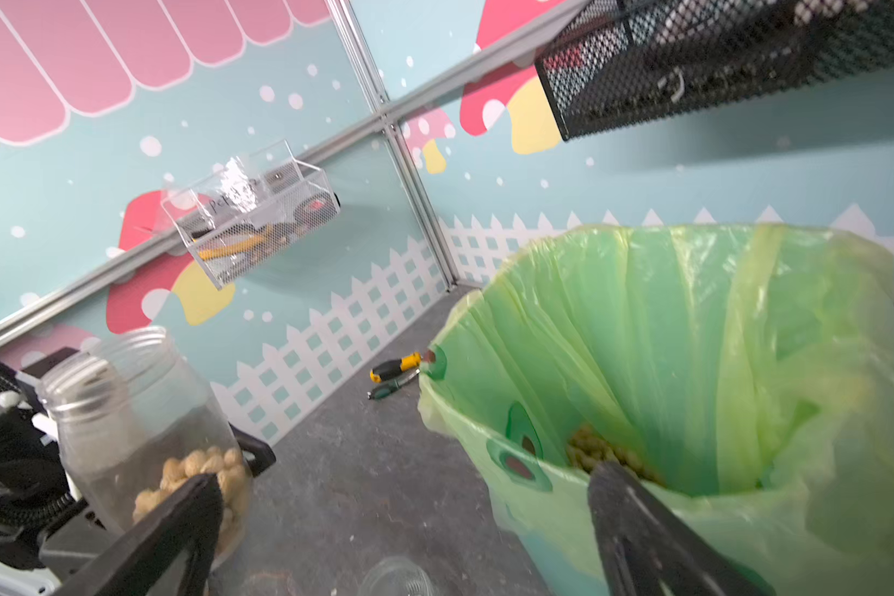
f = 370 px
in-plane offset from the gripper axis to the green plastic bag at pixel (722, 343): right: 22.0 centimetres, down: 5.1 centimetres
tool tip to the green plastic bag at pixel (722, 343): 26.9 centimetres
